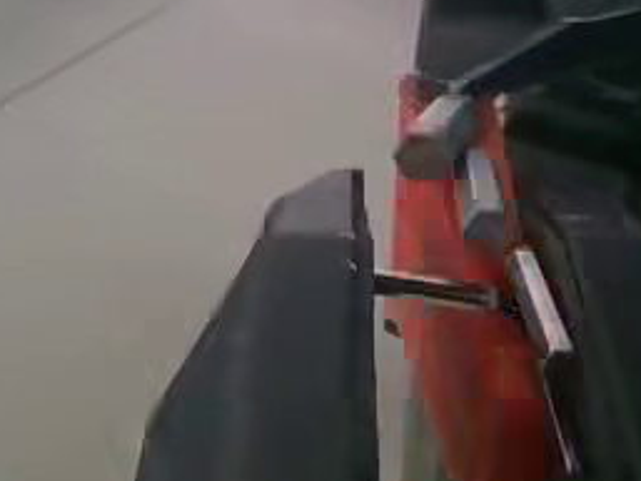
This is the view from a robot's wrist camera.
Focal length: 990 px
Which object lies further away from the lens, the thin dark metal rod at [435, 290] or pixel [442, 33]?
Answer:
Pixel [442, 33]
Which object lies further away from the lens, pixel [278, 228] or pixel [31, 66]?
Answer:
Pixel [31, 66]
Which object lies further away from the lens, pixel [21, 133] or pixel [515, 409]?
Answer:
Pixel [21, 133]
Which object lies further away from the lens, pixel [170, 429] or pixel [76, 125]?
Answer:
Pixel [76, 125]
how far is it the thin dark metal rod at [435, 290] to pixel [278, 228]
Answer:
0.6 in
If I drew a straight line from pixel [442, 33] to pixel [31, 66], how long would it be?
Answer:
14.5 in
